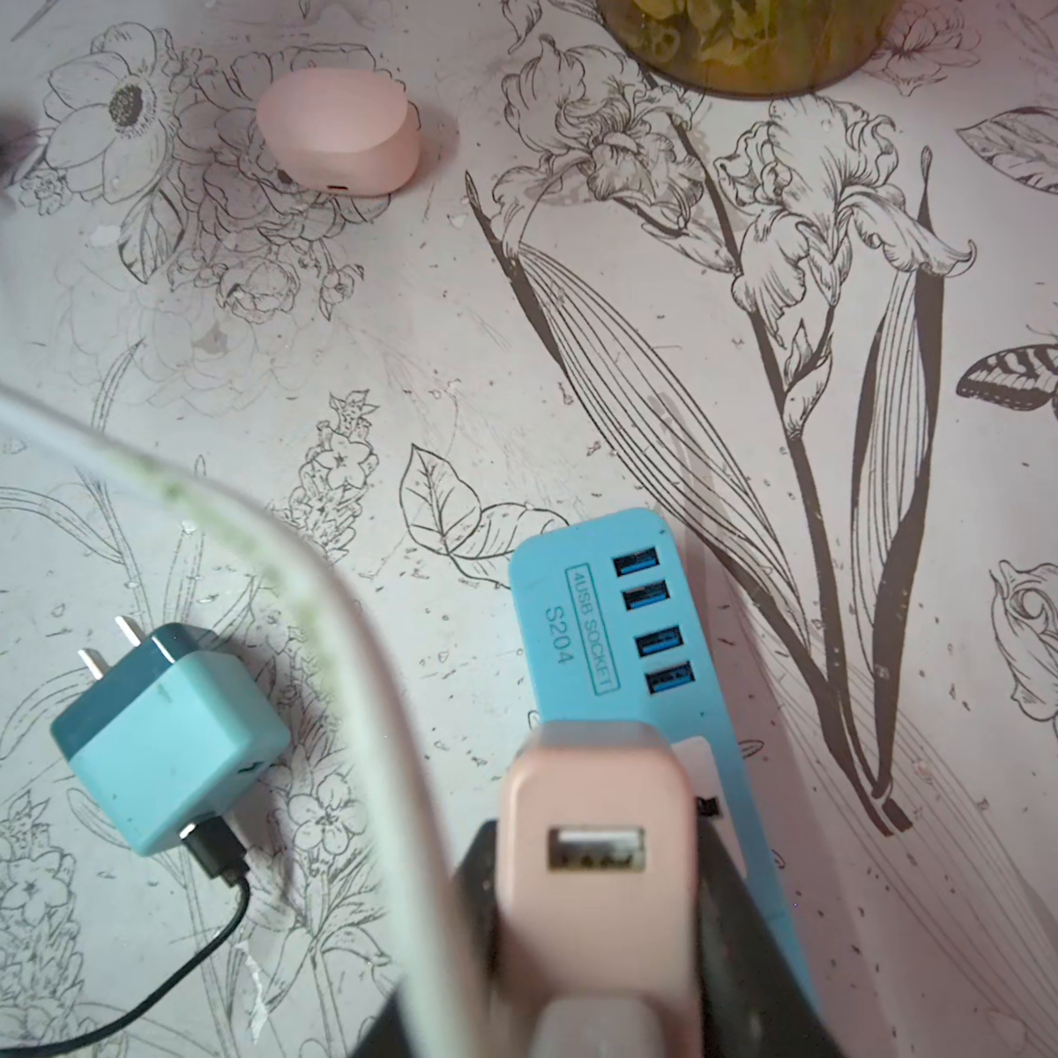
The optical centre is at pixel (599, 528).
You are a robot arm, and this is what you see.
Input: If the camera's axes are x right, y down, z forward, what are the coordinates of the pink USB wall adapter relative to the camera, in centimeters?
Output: [0.0, 3.3, 7.6]
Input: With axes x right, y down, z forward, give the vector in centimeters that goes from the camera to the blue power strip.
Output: [-0.7, 3.0, 16.4]
